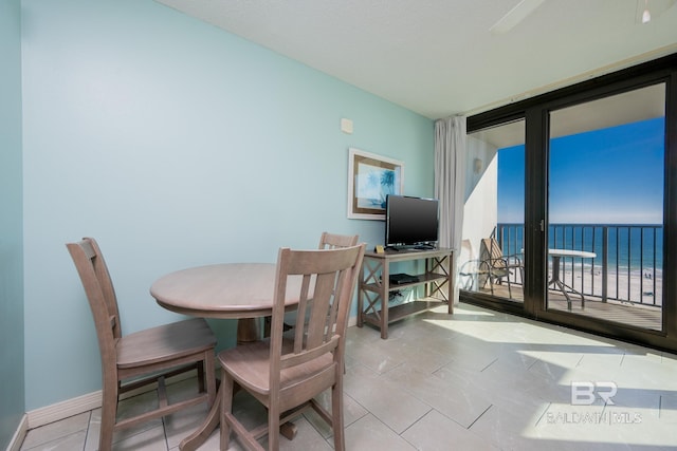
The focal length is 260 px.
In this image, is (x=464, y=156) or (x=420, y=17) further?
(x=464, y=156)

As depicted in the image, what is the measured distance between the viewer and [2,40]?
3.73 feet

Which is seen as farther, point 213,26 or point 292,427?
point 213,26

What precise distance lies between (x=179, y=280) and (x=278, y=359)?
31.1 inches

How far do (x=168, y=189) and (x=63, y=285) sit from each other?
741mm

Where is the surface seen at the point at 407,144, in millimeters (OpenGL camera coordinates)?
(878, 1032, -3252)

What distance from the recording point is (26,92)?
131 cm

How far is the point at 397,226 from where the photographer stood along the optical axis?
9.37ft

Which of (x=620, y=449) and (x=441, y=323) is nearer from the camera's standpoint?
(x=620, y=449)

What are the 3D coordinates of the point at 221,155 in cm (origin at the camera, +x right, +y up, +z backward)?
(-86, 51, -188)

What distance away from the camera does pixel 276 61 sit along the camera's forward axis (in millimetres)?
2152

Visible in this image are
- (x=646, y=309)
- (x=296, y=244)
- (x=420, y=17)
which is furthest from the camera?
(x=646, y=309)

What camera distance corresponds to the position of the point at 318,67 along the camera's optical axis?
7.74 ft

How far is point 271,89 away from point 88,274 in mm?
1783

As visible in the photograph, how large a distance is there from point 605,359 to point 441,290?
5.48 feet

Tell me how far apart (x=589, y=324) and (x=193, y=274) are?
358 centimetres

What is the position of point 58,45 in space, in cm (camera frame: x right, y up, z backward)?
(-150, 96, -138)

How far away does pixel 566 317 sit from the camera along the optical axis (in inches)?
106

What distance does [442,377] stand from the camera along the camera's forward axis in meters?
1.81

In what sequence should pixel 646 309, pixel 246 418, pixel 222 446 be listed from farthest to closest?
pixel 646 309, pixel 246 418, pixel 222 446

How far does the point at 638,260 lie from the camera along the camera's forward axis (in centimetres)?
282

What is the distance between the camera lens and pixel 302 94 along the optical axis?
7.54 feet

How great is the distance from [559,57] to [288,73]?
229cm
